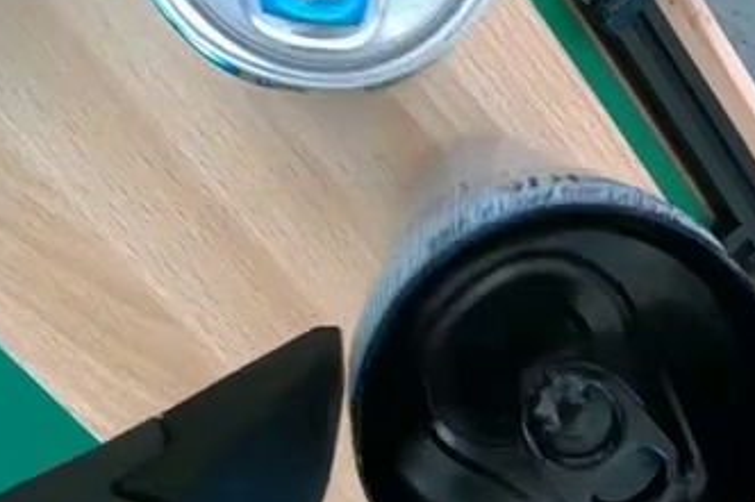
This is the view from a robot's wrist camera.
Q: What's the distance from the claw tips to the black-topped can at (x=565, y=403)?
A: 2.4 cm
